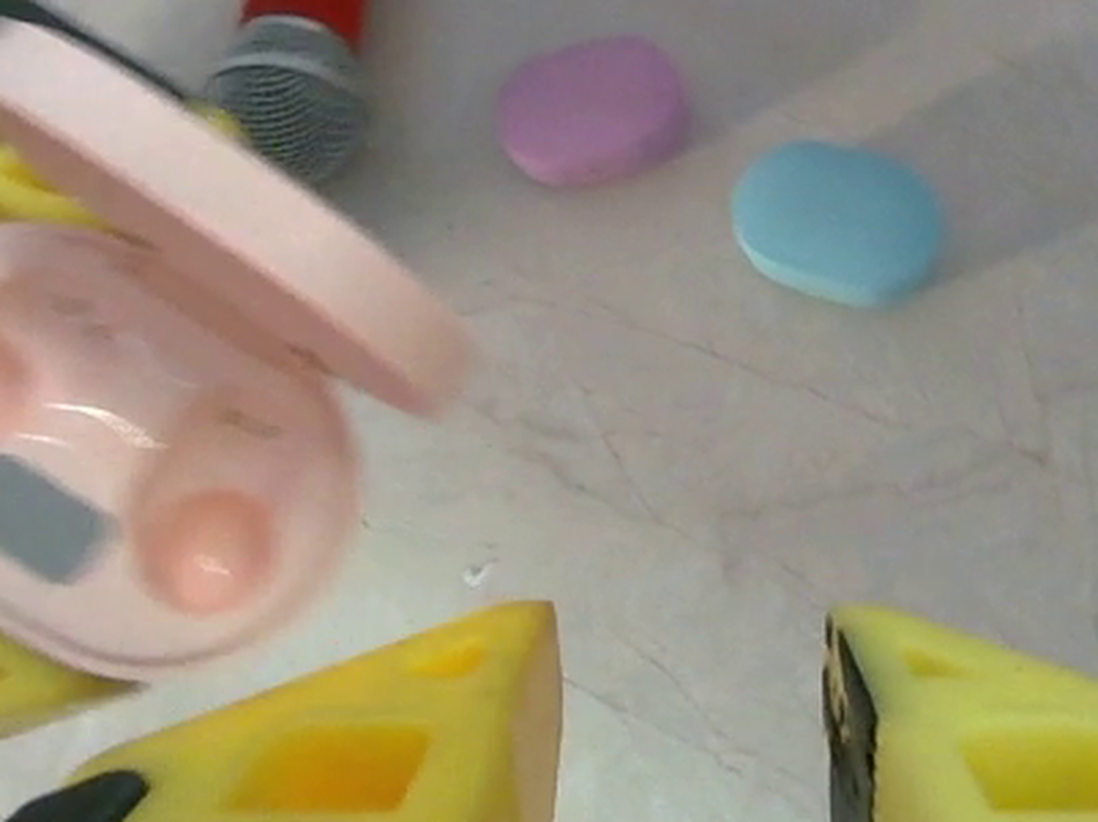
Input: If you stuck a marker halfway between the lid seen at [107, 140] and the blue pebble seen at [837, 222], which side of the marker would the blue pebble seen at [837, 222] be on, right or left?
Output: Right
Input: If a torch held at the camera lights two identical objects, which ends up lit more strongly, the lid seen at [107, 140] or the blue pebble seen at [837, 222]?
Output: The lid
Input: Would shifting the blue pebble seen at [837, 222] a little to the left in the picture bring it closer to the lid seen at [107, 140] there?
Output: Yes
